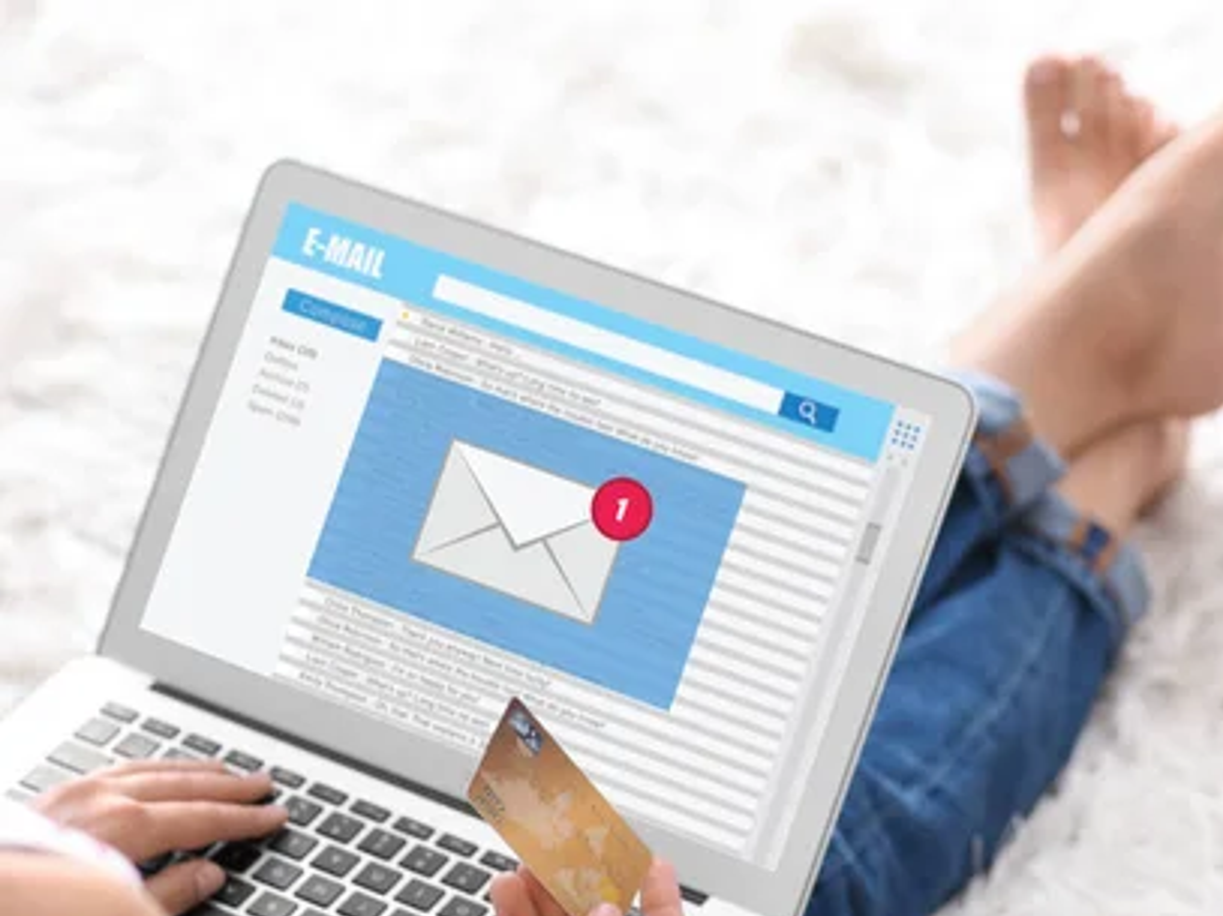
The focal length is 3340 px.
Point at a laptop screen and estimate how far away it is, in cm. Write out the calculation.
Location: (536, 524)
Edge pixels: (217, 415), (854, 632)
Apparent span = √((854 - 217)² + (632 - 415)²) = 673 px
Actual span ≈ 30.7 cm
Distance from the camera = focal length · actual span / apparent span = 3340 · 30.7 / 673 = 152.4 cm
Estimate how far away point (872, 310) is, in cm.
214.4
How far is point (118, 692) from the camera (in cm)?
157.3
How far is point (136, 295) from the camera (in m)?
2.078
